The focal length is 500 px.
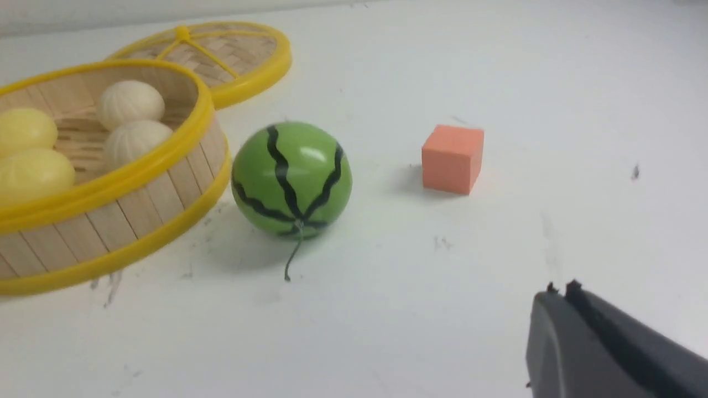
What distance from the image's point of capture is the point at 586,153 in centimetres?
36.5

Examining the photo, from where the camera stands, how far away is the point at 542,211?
32.1 centimetres

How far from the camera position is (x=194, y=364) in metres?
0.260

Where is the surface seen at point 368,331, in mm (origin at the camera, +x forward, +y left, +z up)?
(263, -2, -65)

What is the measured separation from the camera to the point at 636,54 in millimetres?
478

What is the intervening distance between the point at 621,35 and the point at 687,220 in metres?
0.293

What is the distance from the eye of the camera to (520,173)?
355mm

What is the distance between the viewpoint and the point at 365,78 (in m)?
0.509

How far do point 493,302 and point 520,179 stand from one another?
114 millimetres

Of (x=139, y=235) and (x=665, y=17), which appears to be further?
(x=665, y=17)

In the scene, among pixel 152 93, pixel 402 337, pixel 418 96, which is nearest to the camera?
pixel 402 337

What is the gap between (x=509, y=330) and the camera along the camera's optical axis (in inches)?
9.97

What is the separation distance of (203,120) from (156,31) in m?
0.429

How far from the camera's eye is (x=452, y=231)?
31.7cm

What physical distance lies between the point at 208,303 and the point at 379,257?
10.4 centimetres

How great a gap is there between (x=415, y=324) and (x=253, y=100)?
32.0 centimetres

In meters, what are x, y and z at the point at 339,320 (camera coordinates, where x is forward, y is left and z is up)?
(0.271, 0.014, -0.061)

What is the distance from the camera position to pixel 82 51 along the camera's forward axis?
65.9 cm

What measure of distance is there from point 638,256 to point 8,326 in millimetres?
368

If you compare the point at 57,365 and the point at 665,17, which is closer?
the point at 57,365

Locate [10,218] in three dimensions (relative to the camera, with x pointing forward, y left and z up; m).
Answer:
(0.281, 0.198, -0.006)

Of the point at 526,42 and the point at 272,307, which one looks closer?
the point at 272,307

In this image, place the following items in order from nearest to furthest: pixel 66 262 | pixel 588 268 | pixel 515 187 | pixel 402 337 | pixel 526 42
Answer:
pixel 402 337 < pixel 588 268 < pixel 66 262 < pixel 515 187 < pixel 526 42
